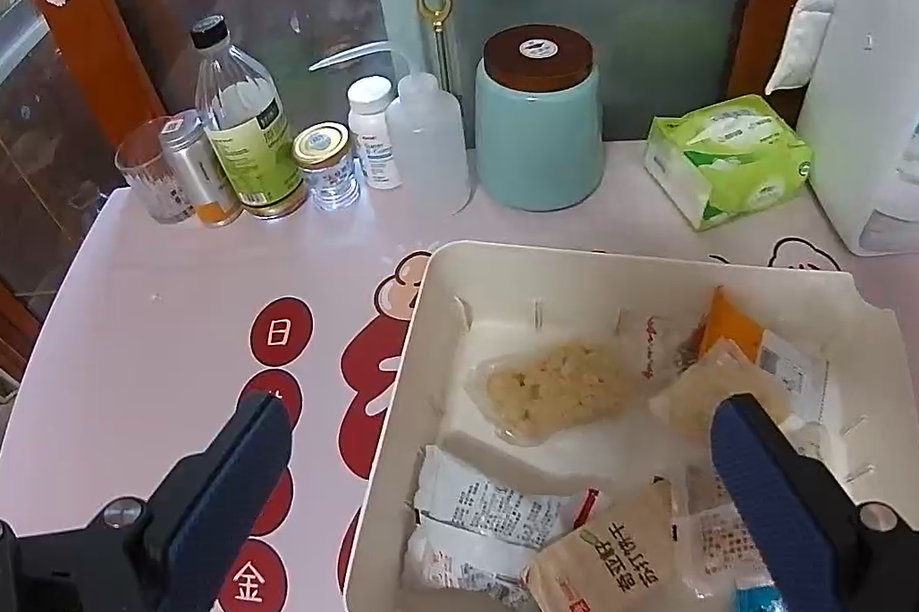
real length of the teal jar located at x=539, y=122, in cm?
Around 16 centimetres.
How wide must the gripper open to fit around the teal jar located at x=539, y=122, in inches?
Around 4 inches.
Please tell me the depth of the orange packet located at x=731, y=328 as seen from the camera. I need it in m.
Around 0.33 metres.
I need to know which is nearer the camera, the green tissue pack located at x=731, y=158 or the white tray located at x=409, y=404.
The white tray.
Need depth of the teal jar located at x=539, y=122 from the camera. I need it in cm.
Around 41 centimetres.
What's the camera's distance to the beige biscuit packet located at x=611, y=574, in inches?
Around 10 inches.
